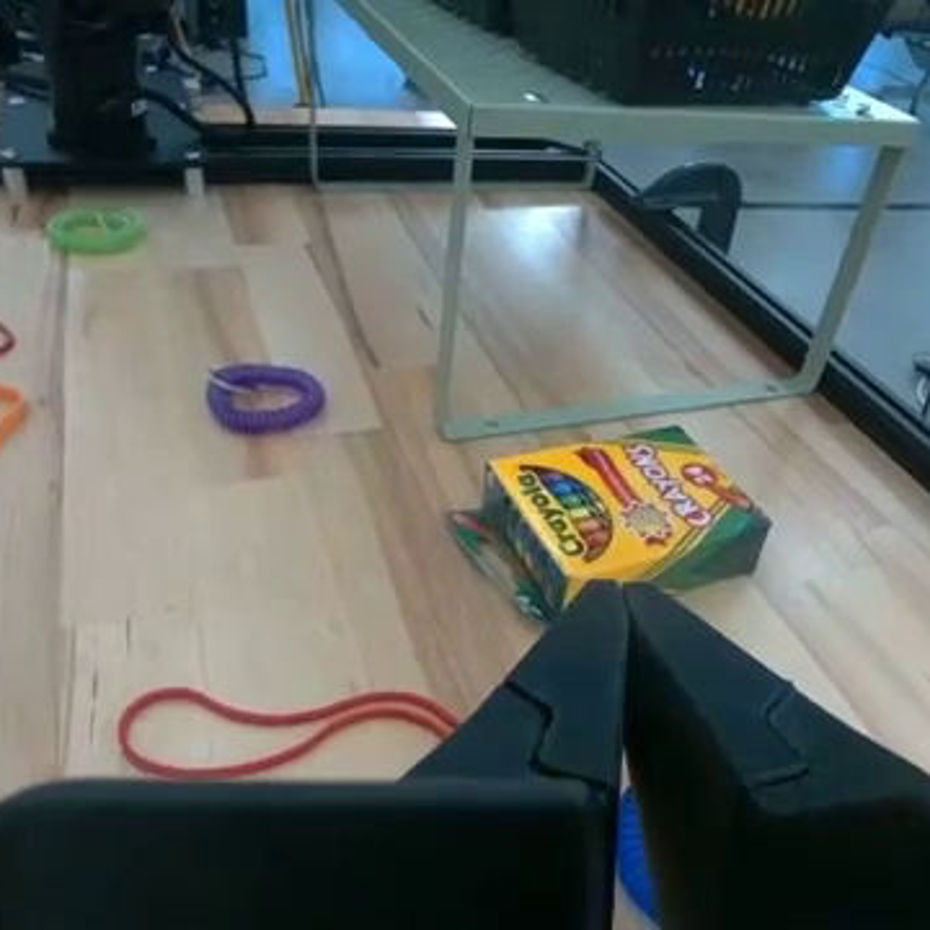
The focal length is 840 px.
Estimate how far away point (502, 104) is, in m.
0.314
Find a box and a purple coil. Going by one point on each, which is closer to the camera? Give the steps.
Box: pixel (626, 507), depth ≈ 33.6 cm
Purple coil: pixel (241, 378), depth ≈ 40.4 cm
Depths: 33.6 < 40.4
Answer: box
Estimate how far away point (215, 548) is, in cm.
32.1
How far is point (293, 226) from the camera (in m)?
0.556
